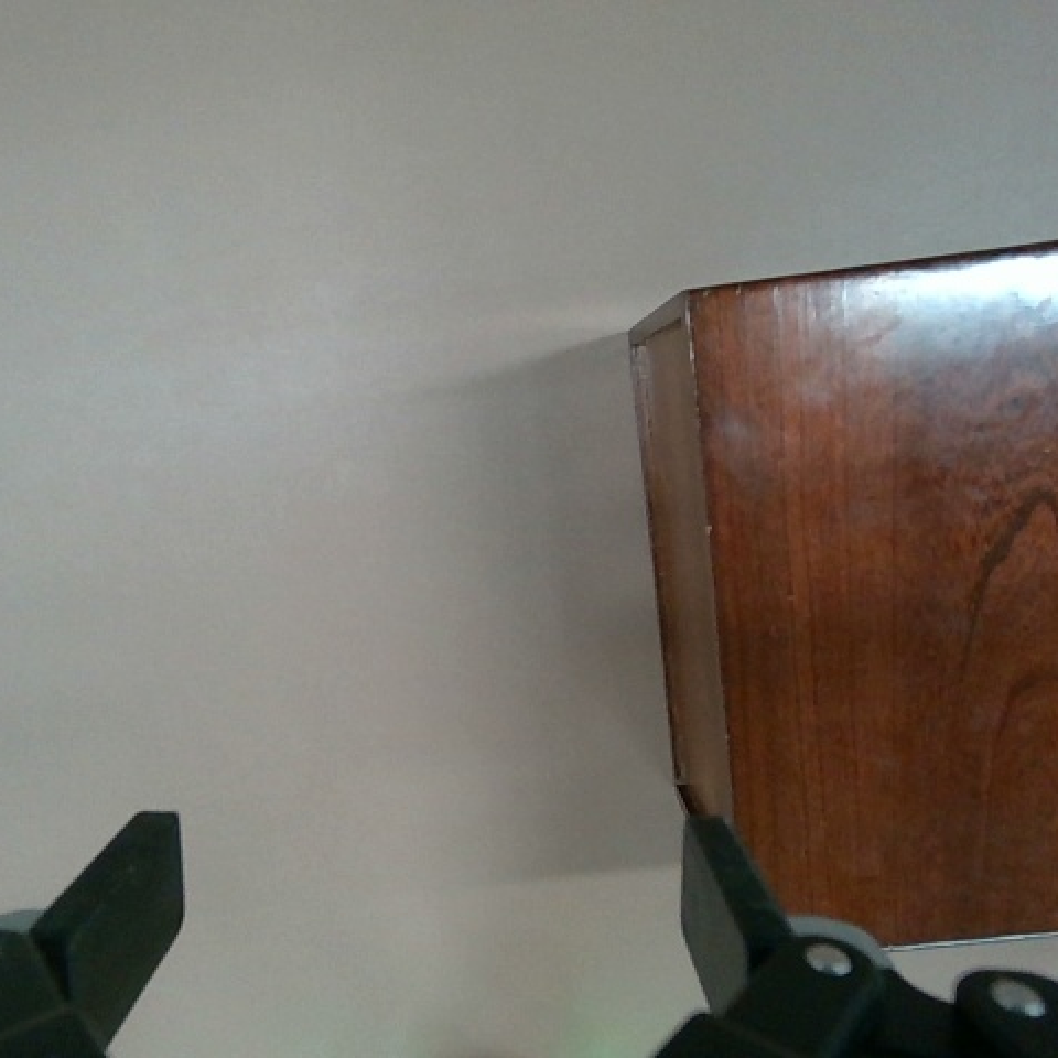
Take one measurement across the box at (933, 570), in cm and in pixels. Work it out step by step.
Real size: about 33.7 cm
Endpoints: (904, 263), (969, 934)
Size in the image = sqrt((969 - 904)^2 + (934 - 263)^2) = 674 px
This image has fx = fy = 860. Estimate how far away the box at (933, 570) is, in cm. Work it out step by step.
Depth = focal length * real size / size in the image = 860 * 33.7 / 674 = 43.0 cm
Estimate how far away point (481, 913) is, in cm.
67.2
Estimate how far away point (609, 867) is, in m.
0.66
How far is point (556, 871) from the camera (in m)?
0.67
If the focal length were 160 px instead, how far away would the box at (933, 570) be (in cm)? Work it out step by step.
Depth = focal length * real size / size in the image = 160 * 33.7 / 674 = 8.0 cm
